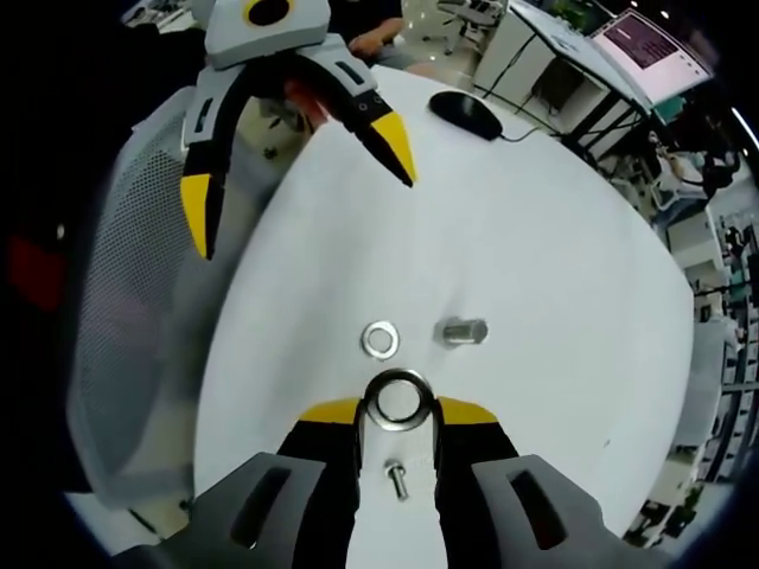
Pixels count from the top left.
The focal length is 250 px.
* **the small washer seen at (377, 326) real width:** 3 centimetres
* **distance from the small washer seen at (377, 326) to the black mouse seen at (457, 107):** 30 centimetres
